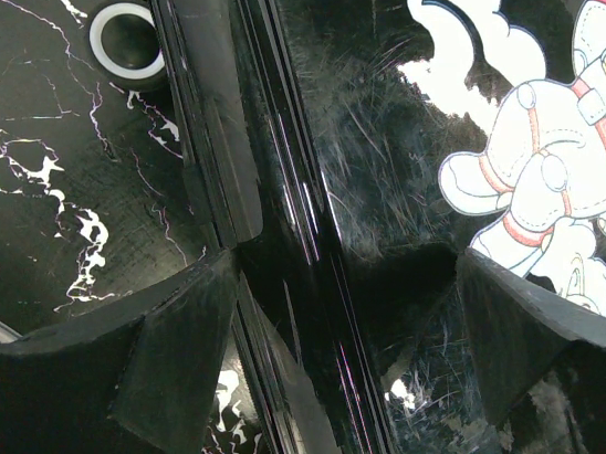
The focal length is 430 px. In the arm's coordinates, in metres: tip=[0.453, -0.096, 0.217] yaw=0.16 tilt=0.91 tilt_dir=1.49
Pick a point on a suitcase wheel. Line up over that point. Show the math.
Suitcase wheel: at (128, 35)
Where the gripper would land: (346, 259)
Offset right in the picture ≈ -0.102 m
Offset up in the picture ≈ 0.130 m
Picture right, in the arm's axes = (cos(yaw), sin(yaw)) = (cos(0.16), sin(0.16)) = (0.987, 0.159)
Picture up, in the arm's axes = (-sin(yaw), cos(yaw)) = (-0.159, 0.987)
Move = offset right × picture right + offset up × picture up = -0.102 × (0.987, 0.159) + 0.130 × (-0.159, 0.987) = (-0.121, 0.112) m
Goal = tip + move = (0.453, -0.096) + (-0.121, 0.112) = (0.332, 0.016) m
Distance to move = √((-0.121)² + 0.112²) = 0.165 m
Lined up to begin with (within 0.02 m)? 0.165 ≥ 0.02, so no
